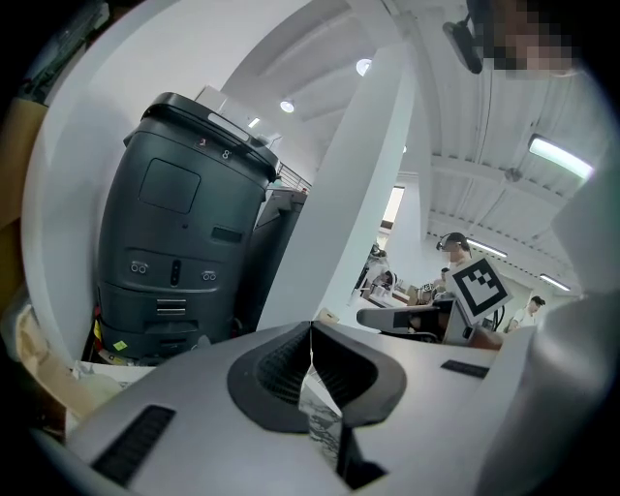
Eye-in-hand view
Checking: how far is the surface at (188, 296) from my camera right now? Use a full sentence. Seen from the camera, the surface at (188, 296) lies at a depth of 411 millimeters.
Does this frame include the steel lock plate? nope
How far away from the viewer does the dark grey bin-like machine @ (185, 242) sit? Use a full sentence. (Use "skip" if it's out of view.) The estimated depth of the dark grey bin-like machine @ (185, 242) from the camera is 368 millimeters.
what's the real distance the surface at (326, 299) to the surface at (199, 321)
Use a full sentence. The real-world distance between the surface at (326, 299) and the surface at (199, 321) is approximately 504 millimeters.
